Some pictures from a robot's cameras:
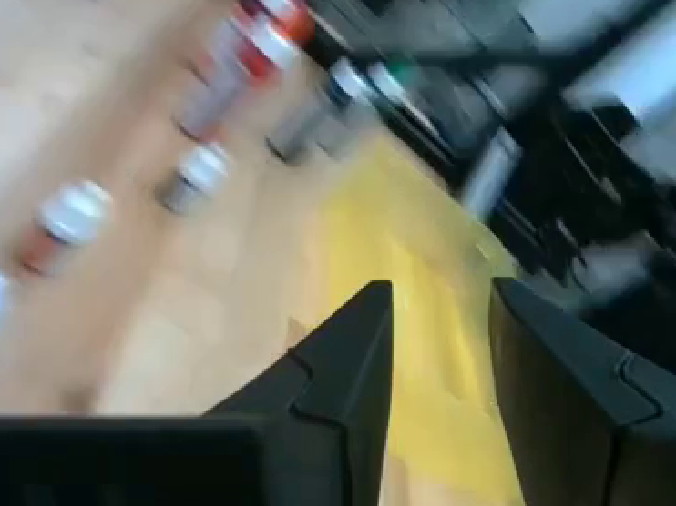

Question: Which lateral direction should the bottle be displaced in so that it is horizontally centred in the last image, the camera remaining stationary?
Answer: right

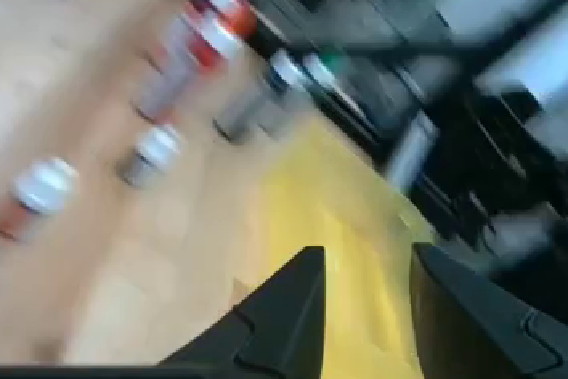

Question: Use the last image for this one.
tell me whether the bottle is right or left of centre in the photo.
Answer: left

